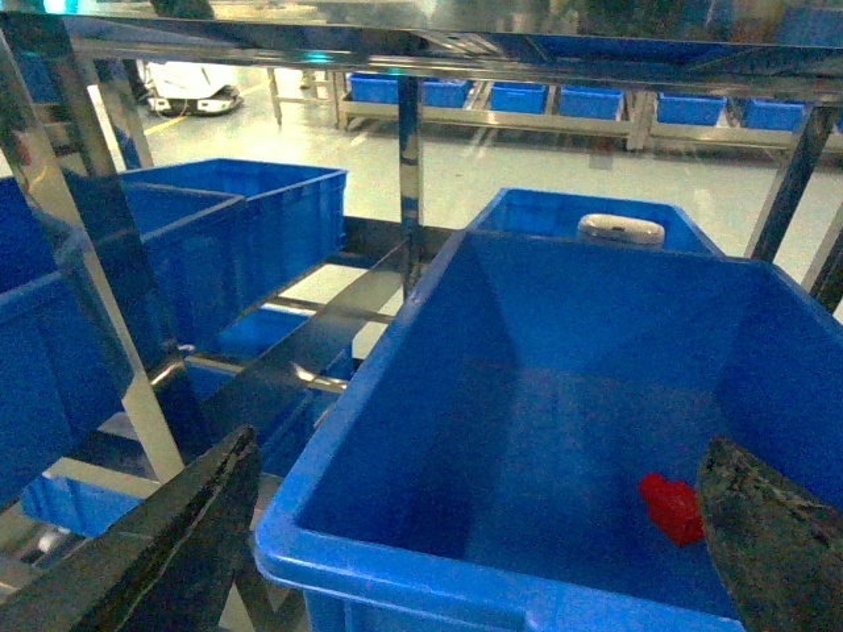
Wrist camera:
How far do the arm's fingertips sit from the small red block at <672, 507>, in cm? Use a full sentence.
Measured from the fingertips, the small red block at <672, 507> is 39.0 centimetres away.
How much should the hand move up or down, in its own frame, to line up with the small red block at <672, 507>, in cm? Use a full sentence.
The gripper's vertical error to the small red block at <672, 507>, expressed in its own frame, is 26.8 centimetres down.
